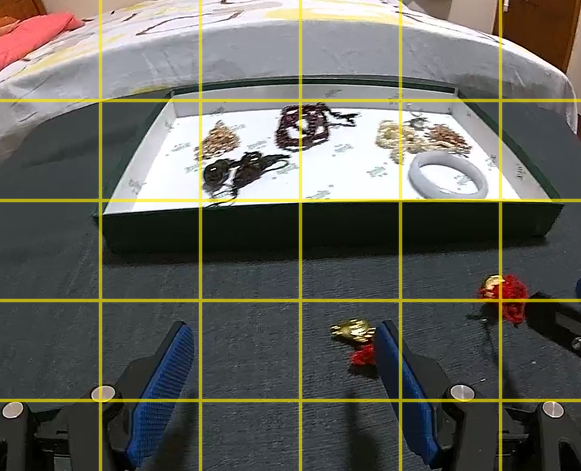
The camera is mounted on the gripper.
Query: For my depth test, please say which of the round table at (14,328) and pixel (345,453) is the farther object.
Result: The round table at (14,328), I'd say.
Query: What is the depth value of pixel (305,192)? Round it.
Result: Depth: 24 centimeters.
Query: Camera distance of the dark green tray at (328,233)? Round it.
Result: The depth is 20 centimeters.
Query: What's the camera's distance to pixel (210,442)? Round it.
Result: Roughly 12 centimeters.
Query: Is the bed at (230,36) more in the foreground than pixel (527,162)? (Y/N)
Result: N
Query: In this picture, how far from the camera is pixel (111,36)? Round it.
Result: 60 centimeters or so.
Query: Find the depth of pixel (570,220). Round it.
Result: Somewhere near 23 centimeters.
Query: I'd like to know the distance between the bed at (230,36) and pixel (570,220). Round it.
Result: Somewhere around 51 centimeters.
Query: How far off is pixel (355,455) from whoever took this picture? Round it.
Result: 12 centimeters from the camera.
